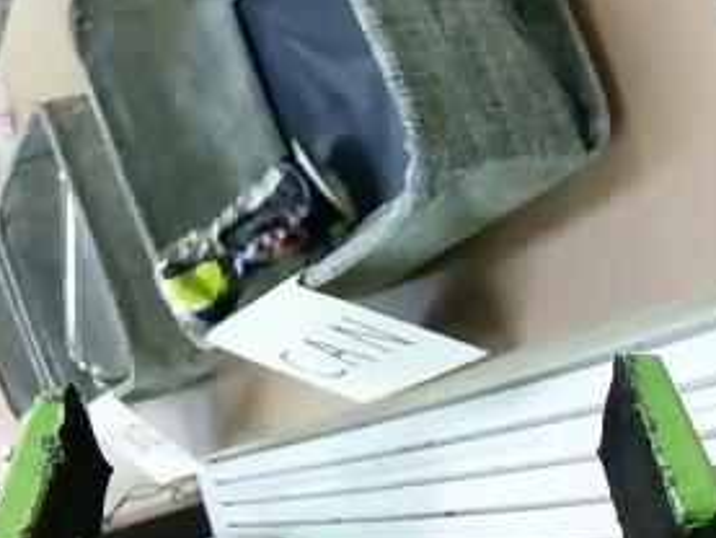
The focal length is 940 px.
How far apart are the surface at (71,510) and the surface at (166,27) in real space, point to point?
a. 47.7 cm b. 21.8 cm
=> a
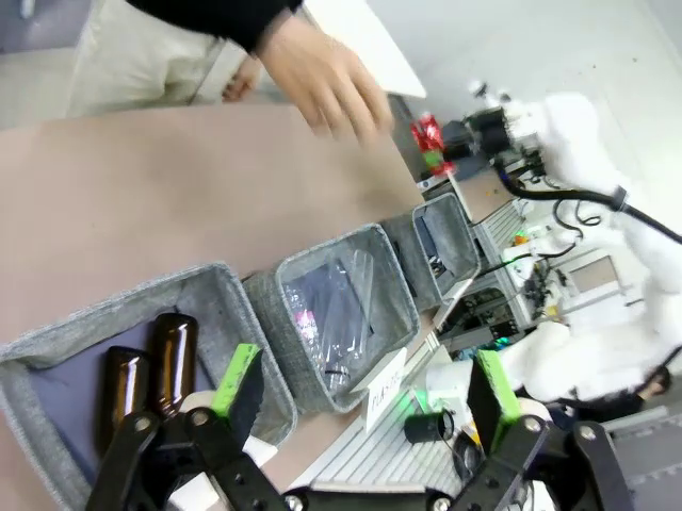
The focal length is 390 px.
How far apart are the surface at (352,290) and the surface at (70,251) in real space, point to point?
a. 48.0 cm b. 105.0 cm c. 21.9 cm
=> a
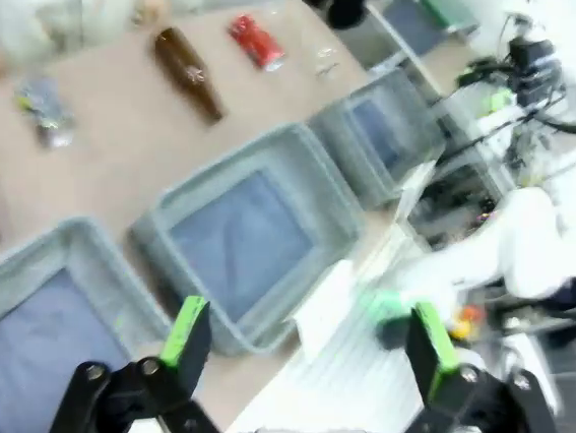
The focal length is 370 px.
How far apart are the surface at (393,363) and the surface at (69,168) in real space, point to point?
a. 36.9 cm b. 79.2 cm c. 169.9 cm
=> b
